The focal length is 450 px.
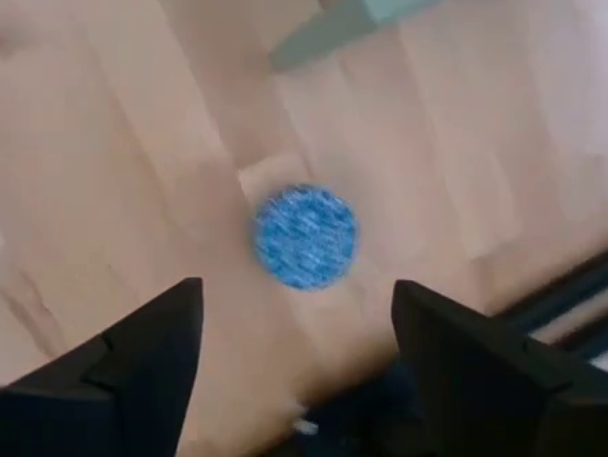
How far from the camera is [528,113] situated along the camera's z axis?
344 millimetres

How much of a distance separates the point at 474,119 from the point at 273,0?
164 millimetres

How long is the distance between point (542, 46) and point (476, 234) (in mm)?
143

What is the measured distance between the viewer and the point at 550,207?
36.5cm

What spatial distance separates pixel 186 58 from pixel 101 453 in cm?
24.5

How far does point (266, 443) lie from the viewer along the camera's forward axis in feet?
1.05

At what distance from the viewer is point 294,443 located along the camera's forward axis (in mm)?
321

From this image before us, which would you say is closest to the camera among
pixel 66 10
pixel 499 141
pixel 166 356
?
pixel 166 356

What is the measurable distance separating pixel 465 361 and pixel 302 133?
227 millimetres

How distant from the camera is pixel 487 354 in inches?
2.83

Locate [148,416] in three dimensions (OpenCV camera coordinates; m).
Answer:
(-0.025, 0.030, 0.068)

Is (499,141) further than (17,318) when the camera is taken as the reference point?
Yes

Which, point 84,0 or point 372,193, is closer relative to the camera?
point 84,0

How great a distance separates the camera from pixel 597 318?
382 millimetres

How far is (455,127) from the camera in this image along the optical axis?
1.066 feet

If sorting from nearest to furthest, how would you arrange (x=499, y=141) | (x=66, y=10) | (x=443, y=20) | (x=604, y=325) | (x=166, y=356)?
(x=166, y=356), (x=66, y=10), (x=443, y=20), (x=499, y=141), (x=604, y=325)

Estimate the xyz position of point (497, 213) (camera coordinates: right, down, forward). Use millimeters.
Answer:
(143, -12, 349)

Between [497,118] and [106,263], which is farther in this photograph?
[497,118]

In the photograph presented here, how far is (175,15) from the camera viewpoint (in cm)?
25.1

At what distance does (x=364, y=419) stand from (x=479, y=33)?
27.6cm

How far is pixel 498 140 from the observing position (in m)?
0.34

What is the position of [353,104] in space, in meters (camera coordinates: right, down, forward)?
(0.032, -0.081, 0.296)

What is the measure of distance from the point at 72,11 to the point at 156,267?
0.15 metres
